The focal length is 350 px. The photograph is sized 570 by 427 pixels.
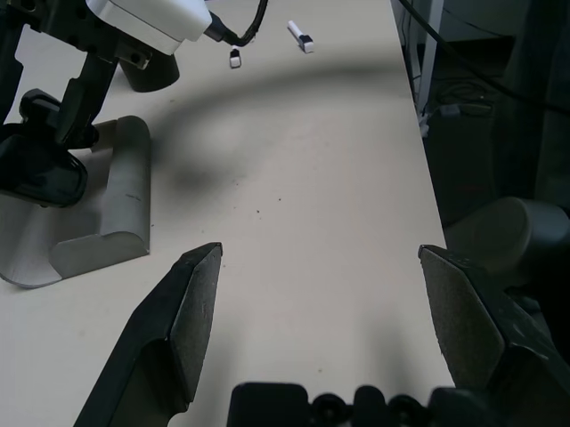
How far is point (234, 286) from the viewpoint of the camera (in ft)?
0.65

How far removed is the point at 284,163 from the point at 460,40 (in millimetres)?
2130

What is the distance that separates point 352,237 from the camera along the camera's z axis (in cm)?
21.1

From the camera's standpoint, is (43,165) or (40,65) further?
(40,65)

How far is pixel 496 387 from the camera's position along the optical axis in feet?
0.24

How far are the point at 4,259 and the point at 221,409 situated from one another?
0.534 feet

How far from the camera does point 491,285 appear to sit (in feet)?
0.28

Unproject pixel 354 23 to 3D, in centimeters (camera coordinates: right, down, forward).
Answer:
(9.2, -25.5, 46.8)

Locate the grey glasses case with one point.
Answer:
[131, 187]

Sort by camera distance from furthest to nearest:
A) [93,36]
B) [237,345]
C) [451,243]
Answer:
[451,243]
[93,36]
[237,345]

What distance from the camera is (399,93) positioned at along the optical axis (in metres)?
0.32

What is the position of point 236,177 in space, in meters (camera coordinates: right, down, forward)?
(-0.038, -0.027, 0.269)

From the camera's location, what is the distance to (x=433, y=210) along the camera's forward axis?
214mm

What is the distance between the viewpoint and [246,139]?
305 millimetres

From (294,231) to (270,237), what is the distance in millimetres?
15

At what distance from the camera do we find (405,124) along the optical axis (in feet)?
0.93

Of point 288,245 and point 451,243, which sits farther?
point 451,243
